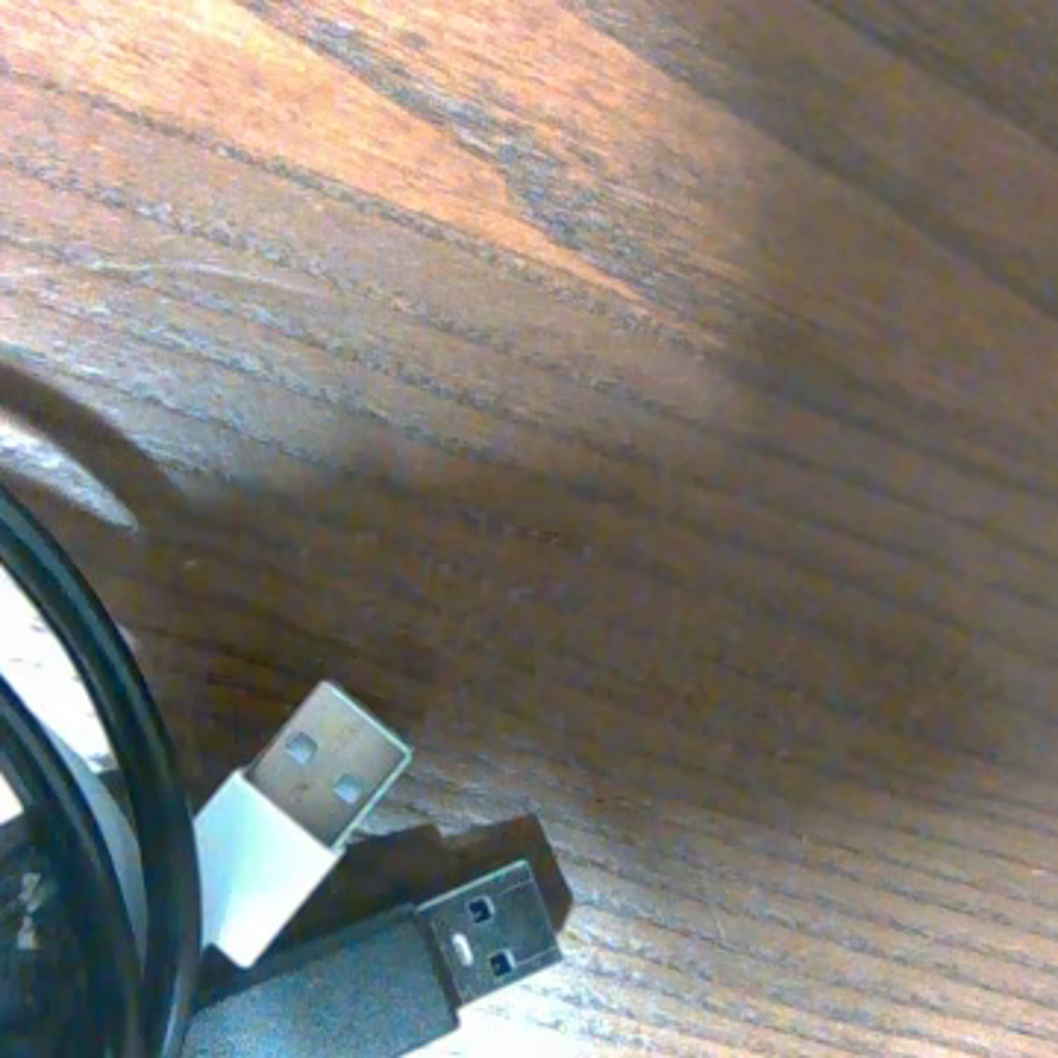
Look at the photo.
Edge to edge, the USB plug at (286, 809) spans 1.3 cm.
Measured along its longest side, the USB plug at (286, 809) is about 2.5 cm.
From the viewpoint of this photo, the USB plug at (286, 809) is 9.4 cm away.
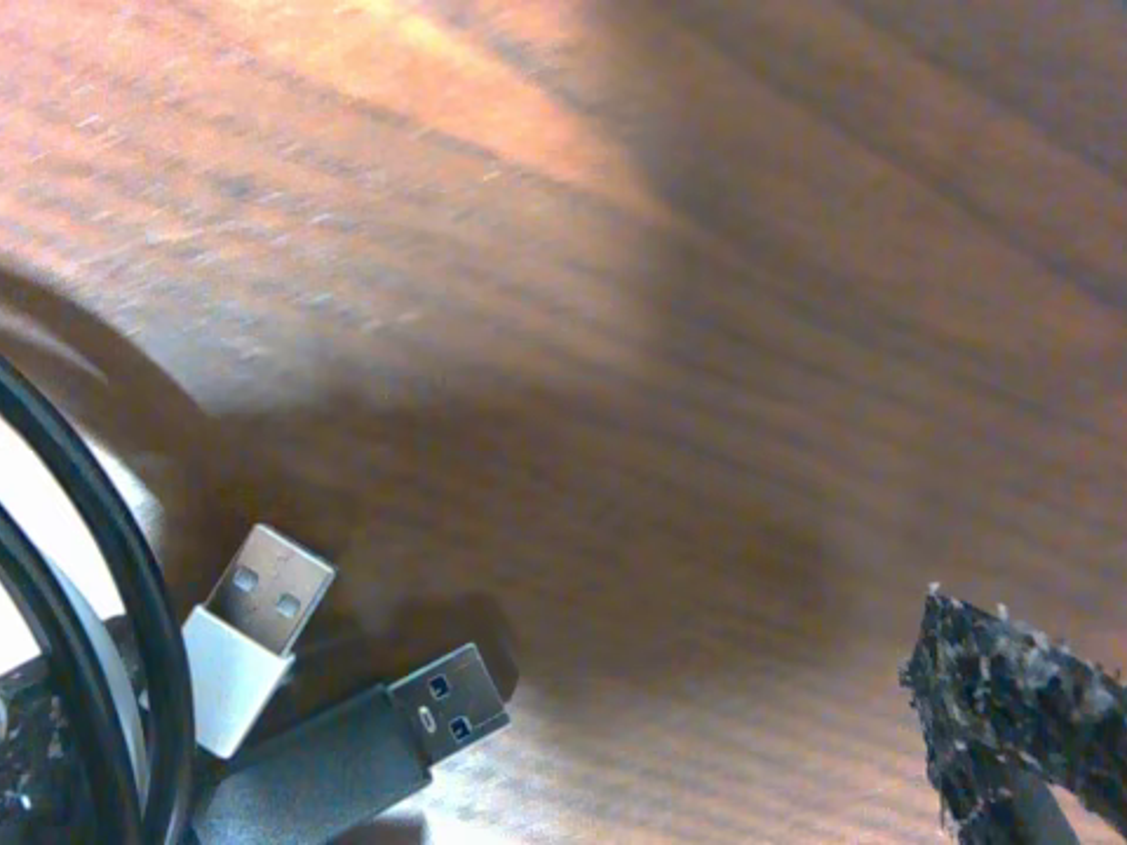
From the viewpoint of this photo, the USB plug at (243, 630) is 9.4 cm away.
